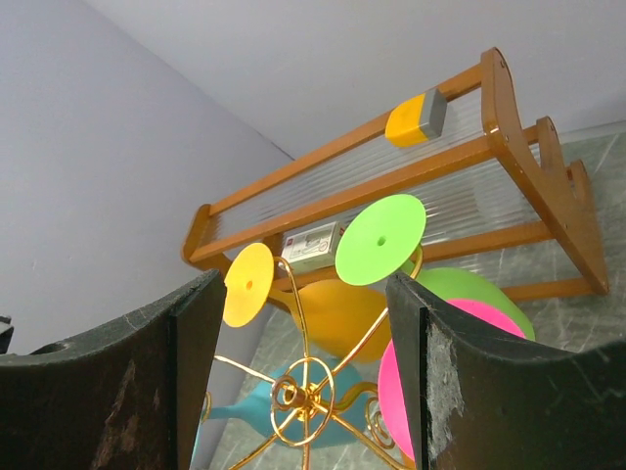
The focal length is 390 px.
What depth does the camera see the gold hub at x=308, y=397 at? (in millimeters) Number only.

251

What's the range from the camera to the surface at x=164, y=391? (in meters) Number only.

0.093

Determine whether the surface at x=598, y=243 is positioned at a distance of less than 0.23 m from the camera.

no

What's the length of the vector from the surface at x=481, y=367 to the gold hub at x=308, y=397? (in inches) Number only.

8.2

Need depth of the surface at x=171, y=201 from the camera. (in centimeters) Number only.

77.8

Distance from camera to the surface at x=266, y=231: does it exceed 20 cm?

yes

